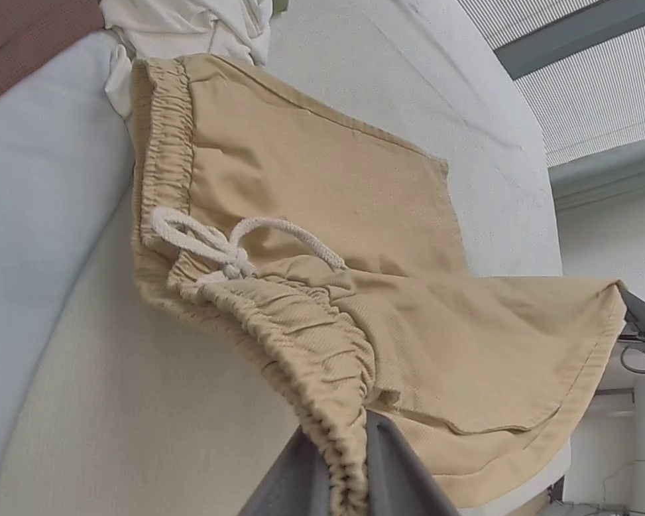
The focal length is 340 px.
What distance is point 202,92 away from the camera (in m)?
0.207

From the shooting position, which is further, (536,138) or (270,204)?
(536,138)

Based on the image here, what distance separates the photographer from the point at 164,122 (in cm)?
19.1

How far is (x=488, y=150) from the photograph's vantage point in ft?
2.386

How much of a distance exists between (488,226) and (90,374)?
658 millimetres

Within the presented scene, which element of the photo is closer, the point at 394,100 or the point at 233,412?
the point at 233,412

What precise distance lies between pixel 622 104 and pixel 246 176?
5.848 feet

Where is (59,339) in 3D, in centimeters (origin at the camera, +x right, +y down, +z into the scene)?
(-16.3, 5.2, 18.1)

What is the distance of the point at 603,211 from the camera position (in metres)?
1.588

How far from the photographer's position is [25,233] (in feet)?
0.550

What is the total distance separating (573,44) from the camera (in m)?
0.969

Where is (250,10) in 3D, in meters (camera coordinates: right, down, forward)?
(-0.070, -0.233, 0.275)

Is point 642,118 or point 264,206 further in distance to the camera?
point 642,118

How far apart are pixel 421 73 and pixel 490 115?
361 millimetres

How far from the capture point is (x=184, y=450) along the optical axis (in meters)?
0.219

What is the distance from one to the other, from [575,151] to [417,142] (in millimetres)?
1551

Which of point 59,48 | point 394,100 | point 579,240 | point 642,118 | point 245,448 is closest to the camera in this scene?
point 59,48

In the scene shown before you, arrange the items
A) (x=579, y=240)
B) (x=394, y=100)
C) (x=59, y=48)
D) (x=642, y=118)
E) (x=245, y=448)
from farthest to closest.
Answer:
(x=579, y=240), (x=642, y=118), (x=394, y=100), (x=245, y=448), (x=59, y=48)

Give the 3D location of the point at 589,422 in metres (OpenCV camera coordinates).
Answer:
(1.818, 1.168, 1.846)

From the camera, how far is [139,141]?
7.81 inches

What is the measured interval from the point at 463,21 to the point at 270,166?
1.033 metres

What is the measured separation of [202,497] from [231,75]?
1.039 ft

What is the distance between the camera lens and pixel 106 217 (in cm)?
21.1
